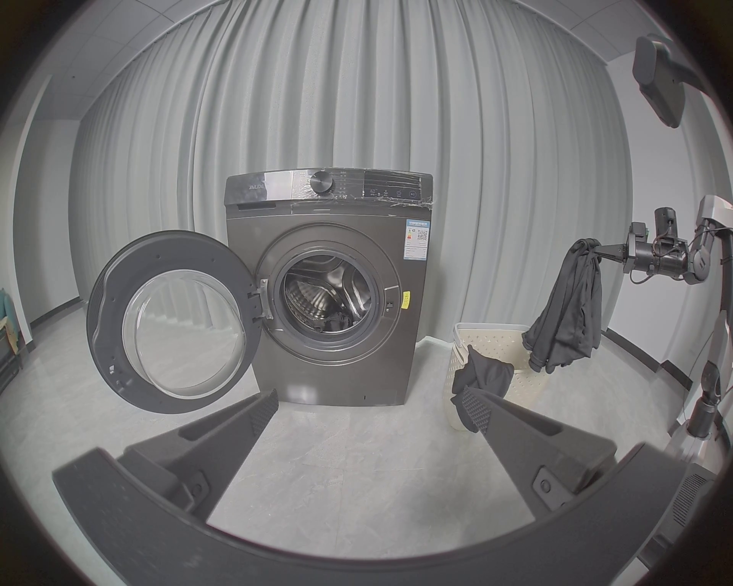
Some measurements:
Q1. Which is the more faraway one, the point at (x=413, y=305) or the point at (x=428, y=168)? Return JSON.
A1. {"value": "point at (x=428, y=168)"}

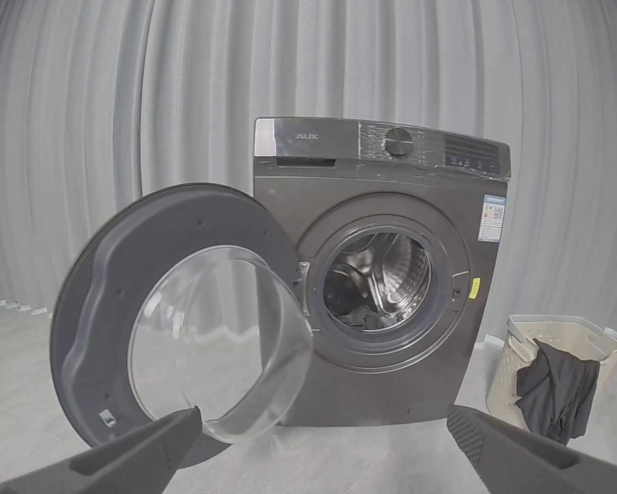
Q2. Which is the more faraway one, the point at (x=438, y=420) or the point at (x=132, y=117)? Return JSON.
A2. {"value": "point at (x=132, y=117)"}

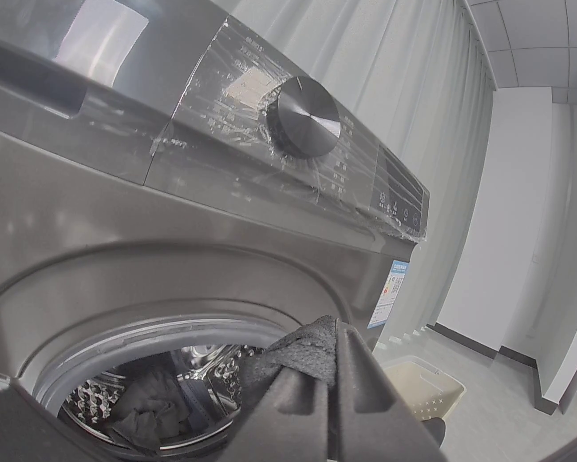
Q3. Which is the more faraway one, the point at (x=324, y=29) or the point at (x=493, y=99)? Return JSON.
A3. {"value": "point at (x=493, y=99)"}

